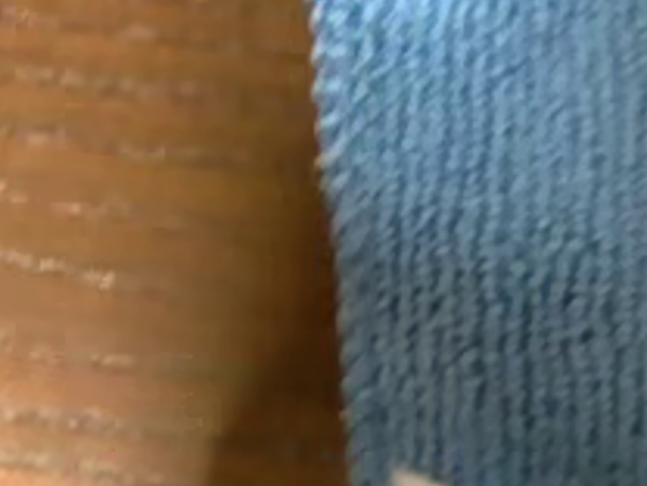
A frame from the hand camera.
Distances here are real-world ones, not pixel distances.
Operator: Work out how far point 231,200 is from point 443,257. Roughly is fine.
Robot: 0.03 meters
Operator: How distant is point 269,188 from point 262,422? Roughly is fine.
Robot: 0.03 meters
Operator: depth of point 82,359
Roughly is fine.
Robot: 0.12 meters
Operator: How far away from the viewer does point 269,188 sit? Roughly is fine.
Robot: 0.12 meters
Operator: What's the camera depth reading for point 580,26? Roughly is fine.
Robot: 0.10 meters
